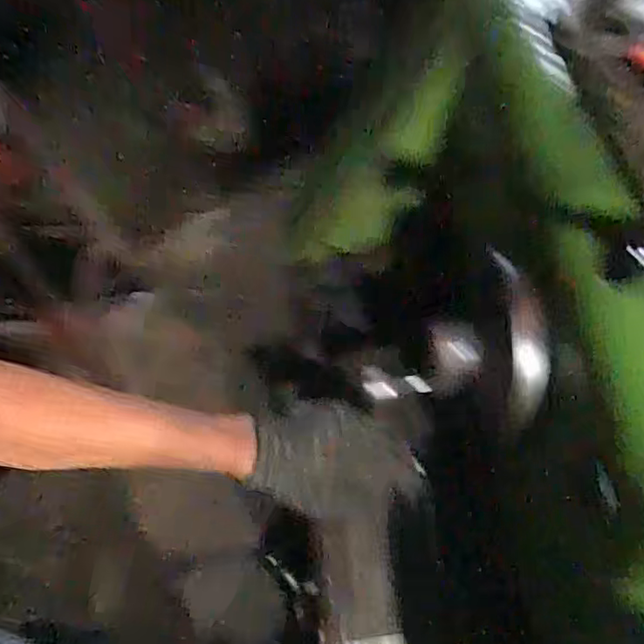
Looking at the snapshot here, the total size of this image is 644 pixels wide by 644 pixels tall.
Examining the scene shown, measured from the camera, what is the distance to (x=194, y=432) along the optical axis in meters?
0.492

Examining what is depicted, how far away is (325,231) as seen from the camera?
772 millimetres

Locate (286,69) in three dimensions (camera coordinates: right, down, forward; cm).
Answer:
(-3.0, -23.2, 58.7)

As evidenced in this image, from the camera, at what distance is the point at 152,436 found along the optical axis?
48.2 cm

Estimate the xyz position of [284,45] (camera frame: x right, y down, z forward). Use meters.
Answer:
(-0.030, -0.241, 0.558)

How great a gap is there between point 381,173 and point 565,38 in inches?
10.65

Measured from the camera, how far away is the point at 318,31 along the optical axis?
1.736ft

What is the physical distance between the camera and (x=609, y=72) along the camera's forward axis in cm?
45.7

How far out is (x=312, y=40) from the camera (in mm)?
541

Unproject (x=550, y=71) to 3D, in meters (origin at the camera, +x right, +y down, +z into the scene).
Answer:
(0.192, -0.206, 0.505)

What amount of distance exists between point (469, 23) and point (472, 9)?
0.012 m

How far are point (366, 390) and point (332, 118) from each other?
0.987 ft

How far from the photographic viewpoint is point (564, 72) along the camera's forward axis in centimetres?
49.3

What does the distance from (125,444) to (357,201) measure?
15.93 inches

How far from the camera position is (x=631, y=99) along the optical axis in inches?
17.54

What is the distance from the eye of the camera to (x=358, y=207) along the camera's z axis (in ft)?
2.424
